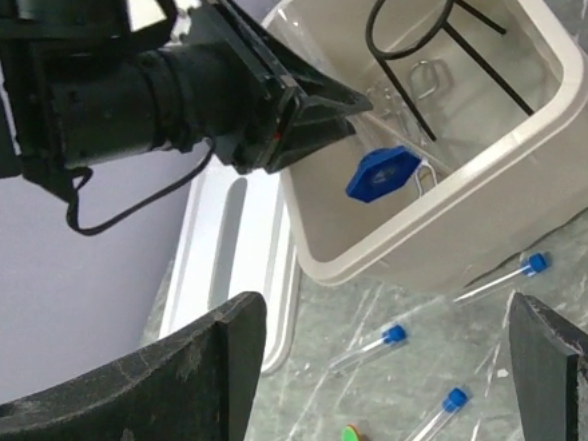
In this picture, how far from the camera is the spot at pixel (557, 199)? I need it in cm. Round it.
37 centimetres
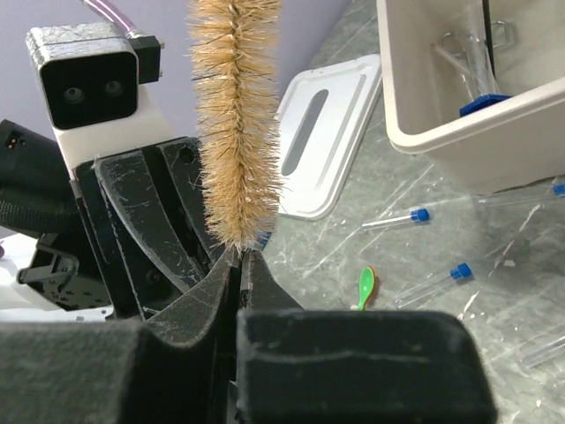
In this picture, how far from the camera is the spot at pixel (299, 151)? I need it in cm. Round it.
63 centimetres
